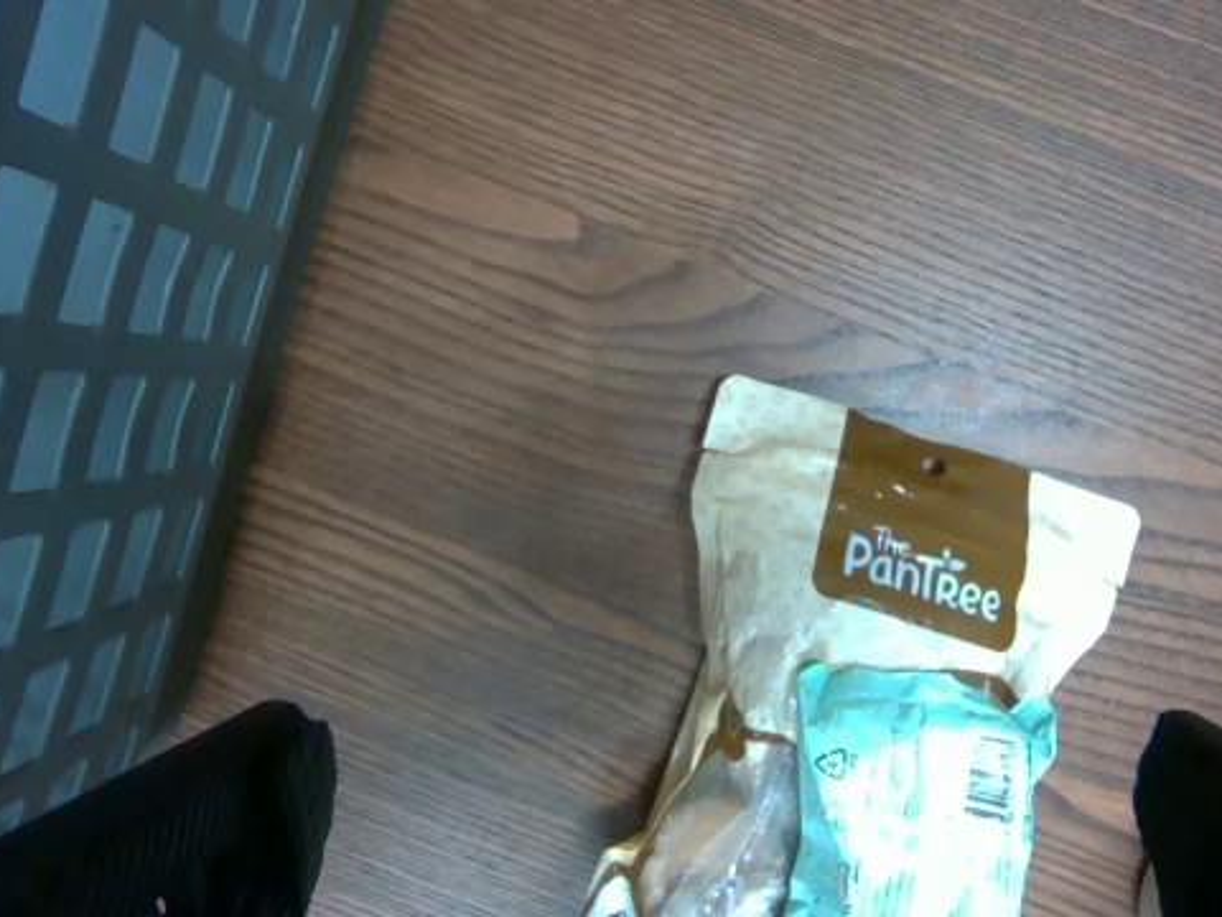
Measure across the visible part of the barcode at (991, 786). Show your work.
Actual size ~ 2.3 cm
Opposite edges: (987, 819), (997, 738)
Apparent size = sqrt((997 - 987)**2 + (819 - 738)**2) = 82 px
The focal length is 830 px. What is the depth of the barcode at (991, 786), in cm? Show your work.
Depth = focal length * actual size / apparent size = 830 * 2.3 / 82 = 23.3 cm
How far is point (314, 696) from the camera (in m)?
0.29
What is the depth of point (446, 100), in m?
0.29
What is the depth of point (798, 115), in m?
0.28
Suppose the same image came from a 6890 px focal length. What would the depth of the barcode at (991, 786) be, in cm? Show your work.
Depth = focal length * actual size / apparent size = 6890 * 2.3 / 82 = 193.3 cm
